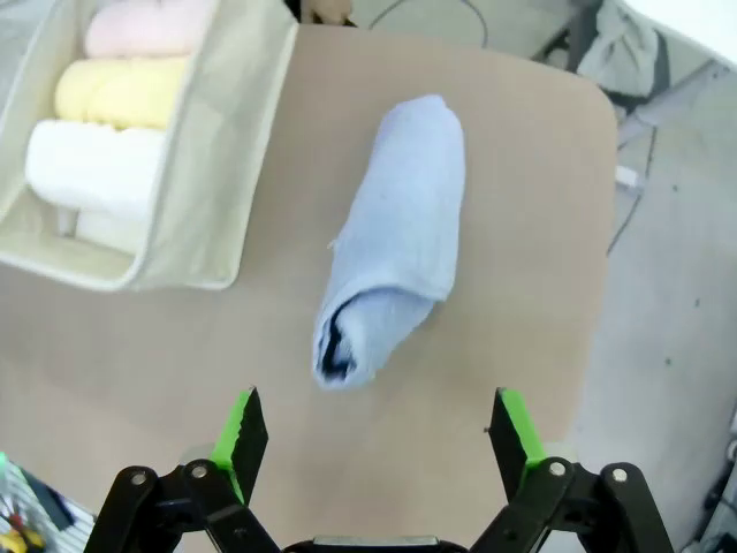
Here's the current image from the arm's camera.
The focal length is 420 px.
| the blue towel at pixel 392,236 vs the point at 570,114 nearer | blue towel at pixel 392,236 |
| the point at 677,432 vs the point at 228,233 depth delta (centimetres) | 84.9 |
| camera-to-point at 379,516 distance (centimetres) | 36.6 |
| camera-to-point at 27,362 distance (centimetres) | 40.0 |
| the point at 127,242 camera distance (centimetres) | 37.3 |
| distance the blue towel at pixel 392,236 to the point at 379,516 (centimetres) | 29.6 |
